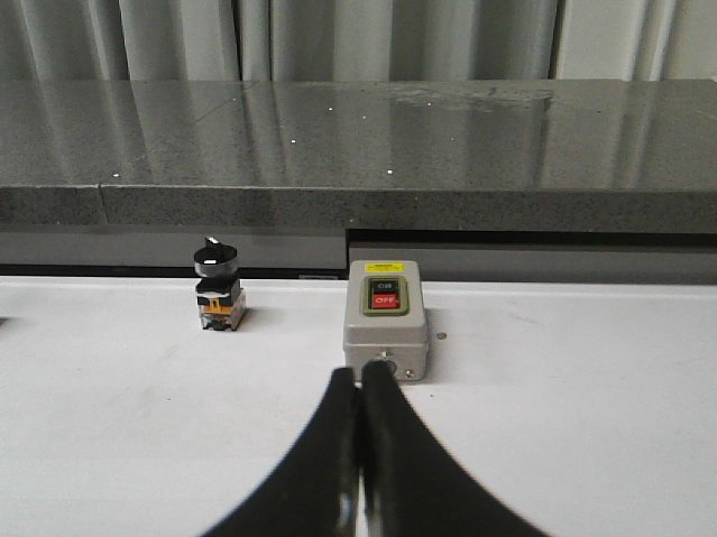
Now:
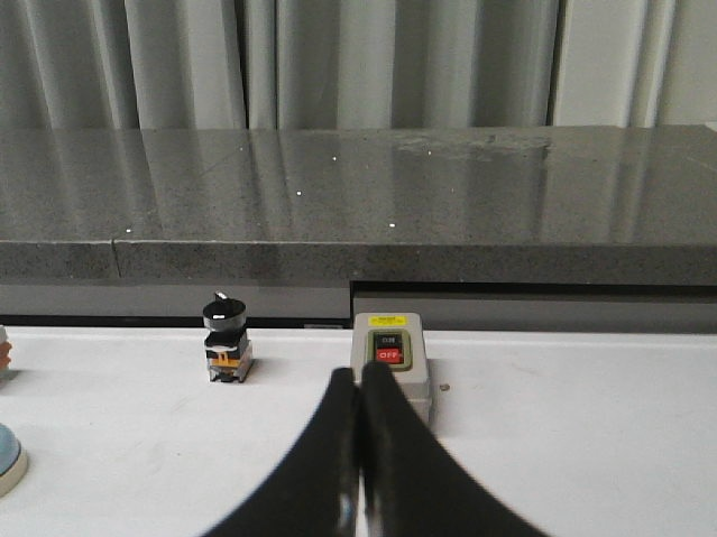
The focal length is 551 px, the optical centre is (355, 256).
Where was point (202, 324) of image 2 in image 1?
[193, 272]
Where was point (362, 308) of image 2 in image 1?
[359, 256]
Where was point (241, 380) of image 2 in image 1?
[234, 328]
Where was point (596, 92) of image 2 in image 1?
[601, 44]
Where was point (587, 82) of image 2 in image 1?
[592, 33]
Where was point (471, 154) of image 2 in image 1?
[472, 105]
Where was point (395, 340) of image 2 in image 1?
[392, 286]
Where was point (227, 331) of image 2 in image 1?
[218, 276]
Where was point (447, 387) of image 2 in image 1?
[444, 335]
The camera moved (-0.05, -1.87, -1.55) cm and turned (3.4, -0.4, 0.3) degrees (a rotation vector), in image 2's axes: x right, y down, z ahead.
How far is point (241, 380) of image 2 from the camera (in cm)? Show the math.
In image 1: (234, 328)
Lens distortion: small
With the camera's turn undone = (234, 328) rotated by (-3.4, 0.4, -0.3) degrees = (237, 362)
Shift in y = 362 − 380 = -18 px
Pixels from centre = 362 − 256 = 106 px
Depth = (focal length × move down − pixels from centre × move ahead) ÷ shift = (551 × (-1.87) − 106 × (-1.55)) ÷ (-18) = (-1030.37 − (-164.3)) ÷ (-18) = -866.07 ÷ (-18) = 48.1 cm
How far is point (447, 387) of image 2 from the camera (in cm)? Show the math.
In image 1: (444, 335)
Lens distortion: small
With the camera's turn undone = (444, 335) rotated by (-3.4, 0.4, -0.3) degrees = (449, 368)
Shift in y = 368 − 387 = -19 px
Pixels from centre = 368 − 256 = 112 px
Depth = (focal length × move down − pixels from centre × move ahead) ÷ shift = (551 × (-1.87) − 112 × (-1.55)) ÷ (-19) = (-1030.37 − (-173.6)) ÷ (-19) = -856.77 ÷ (-19) = 45.1 cm
